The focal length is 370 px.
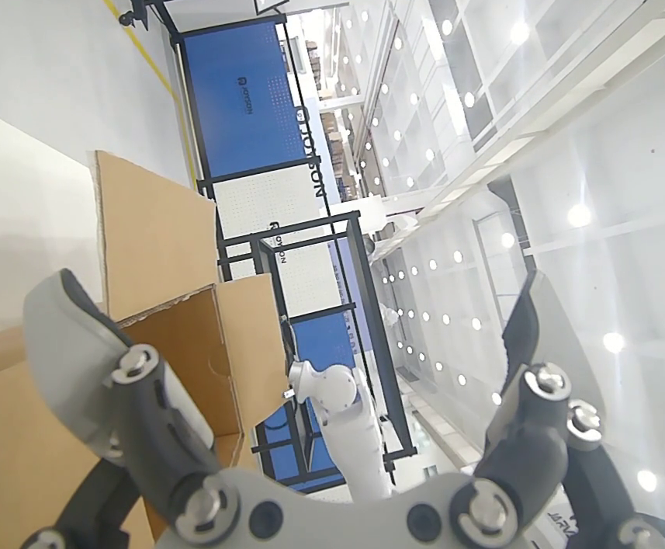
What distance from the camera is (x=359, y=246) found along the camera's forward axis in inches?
48.10

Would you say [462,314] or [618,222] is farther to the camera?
[462,314]

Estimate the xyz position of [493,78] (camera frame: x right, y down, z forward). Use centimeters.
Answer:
(214.3, -260.9, 471.3)

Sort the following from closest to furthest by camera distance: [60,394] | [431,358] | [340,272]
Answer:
[60,394] → [340,272] → [431,358]

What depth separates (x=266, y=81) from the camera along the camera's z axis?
339.0 cm

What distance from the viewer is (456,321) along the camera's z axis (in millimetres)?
6338

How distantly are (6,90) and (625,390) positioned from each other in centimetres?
565.8

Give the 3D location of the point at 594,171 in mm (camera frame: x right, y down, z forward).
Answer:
(3165, -1232, 4233)

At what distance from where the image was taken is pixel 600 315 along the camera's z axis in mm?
4285

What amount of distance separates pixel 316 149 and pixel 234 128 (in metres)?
0.764

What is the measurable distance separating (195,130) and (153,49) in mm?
716

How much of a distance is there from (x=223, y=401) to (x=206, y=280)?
0.195m

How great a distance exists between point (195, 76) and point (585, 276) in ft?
16.050

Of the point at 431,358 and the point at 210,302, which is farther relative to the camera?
the point at 431,358

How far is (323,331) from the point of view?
327.3cm

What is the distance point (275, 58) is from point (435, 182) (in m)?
3.371

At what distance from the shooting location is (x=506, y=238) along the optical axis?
5.452 metres

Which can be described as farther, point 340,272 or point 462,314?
point 462,314

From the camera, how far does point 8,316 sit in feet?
1.162

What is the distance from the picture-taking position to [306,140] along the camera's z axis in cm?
339.5

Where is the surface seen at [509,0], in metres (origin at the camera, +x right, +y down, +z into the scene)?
(2.150, -3.332, 4.174)

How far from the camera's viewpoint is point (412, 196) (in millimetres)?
5933

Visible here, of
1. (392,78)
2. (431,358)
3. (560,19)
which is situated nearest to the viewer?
(560,19)
